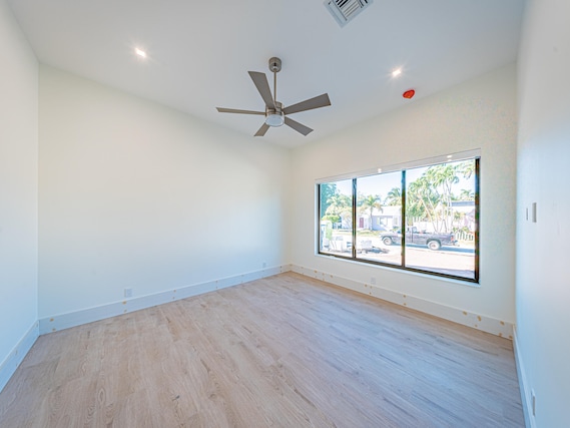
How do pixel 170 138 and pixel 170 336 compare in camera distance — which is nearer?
pixel 170 336

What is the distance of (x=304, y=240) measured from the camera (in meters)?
4.97

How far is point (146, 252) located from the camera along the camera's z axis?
10.8 feet

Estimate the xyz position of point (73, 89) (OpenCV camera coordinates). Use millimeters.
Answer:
(-2684, -1578, 2738)

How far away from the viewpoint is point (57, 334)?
2.56 meters

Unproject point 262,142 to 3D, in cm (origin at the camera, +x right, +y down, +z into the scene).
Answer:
(-49, -159, 474)

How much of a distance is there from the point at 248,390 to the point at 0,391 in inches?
78.6

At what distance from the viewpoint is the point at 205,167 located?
3.91 m

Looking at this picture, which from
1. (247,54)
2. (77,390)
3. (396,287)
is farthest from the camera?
(396,287)

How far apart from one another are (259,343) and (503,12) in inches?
154

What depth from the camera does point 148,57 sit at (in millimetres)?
2418

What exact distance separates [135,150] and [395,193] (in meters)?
4.15

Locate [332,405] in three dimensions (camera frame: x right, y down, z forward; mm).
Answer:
(357, 1443, 1585)

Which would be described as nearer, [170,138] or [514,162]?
[514,162]

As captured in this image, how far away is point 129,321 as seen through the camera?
2859mm

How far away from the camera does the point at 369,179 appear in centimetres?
392

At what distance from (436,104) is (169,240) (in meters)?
4.49

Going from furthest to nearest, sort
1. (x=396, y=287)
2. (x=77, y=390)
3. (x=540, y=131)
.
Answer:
1. (x=396, y=287)
2. (x=77, y=390)
3. (x=540, y=131)

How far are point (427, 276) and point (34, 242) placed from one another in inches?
195

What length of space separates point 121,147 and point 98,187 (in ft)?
2.13

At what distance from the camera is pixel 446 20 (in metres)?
1.88

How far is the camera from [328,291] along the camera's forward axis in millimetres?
3885

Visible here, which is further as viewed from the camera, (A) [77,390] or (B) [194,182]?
(B) [194,182]
